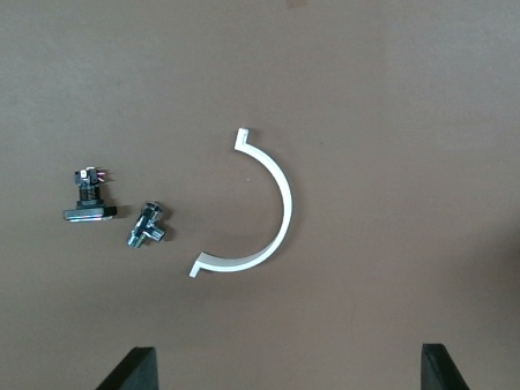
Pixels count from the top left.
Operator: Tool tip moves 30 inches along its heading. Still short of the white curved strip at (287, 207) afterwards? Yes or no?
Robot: No.
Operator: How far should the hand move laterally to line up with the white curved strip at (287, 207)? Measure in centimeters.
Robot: Roughly 3.0 centimeters left.
